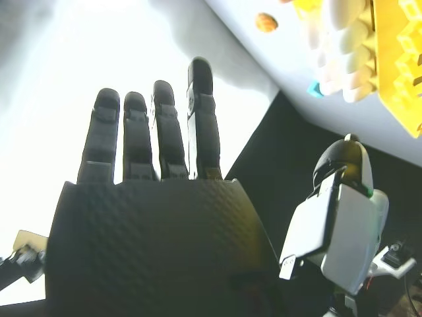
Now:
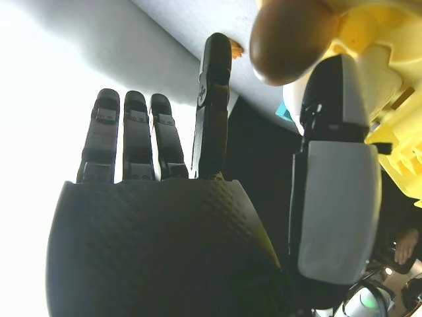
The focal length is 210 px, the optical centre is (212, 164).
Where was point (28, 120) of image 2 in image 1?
[127, 66]
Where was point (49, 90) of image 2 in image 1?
[143, 49]
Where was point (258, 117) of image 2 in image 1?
[295, 114]
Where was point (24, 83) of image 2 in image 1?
[131, 41]
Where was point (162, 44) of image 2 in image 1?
[219, 32]
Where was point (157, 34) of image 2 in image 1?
[217, 24]
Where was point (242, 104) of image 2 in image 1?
[282, 98]
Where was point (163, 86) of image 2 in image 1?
[216, 65]
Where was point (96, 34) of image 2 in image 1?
[178, 17]
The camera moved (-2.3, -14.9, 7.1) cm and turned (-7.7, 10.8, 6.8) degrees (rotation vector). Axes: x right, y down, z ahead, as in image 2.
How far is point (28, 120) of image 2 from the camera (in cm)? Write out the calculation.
Match in image 1: (127, 66)
Lens distortion: too large to triangulate
Estimated depth ~ 24.2 cm
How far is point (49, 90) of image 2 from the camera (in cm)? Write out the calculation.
Match in image 1: (143, 49)
Lens distortion: too large to triangulate
Estimated depth ~ 24.5 cm
